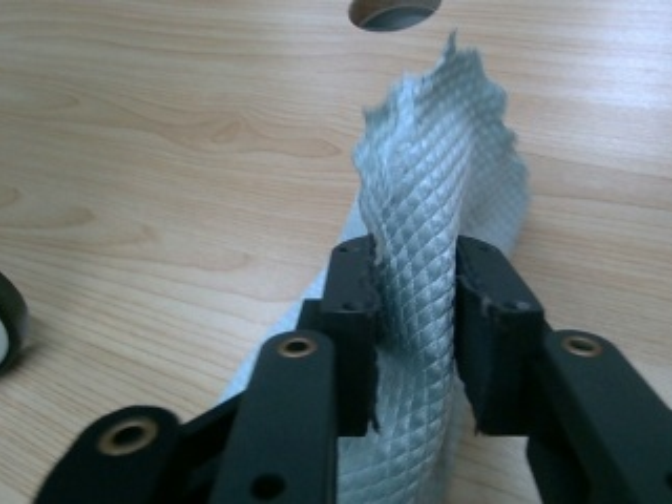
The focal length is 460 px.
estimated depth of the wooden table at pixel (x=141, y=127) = 23 centimeters
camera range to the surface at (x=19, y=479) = 15 centimeters
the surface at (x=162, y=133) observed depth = 23 centimeters
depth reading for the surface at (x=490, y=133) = 10 centimeters
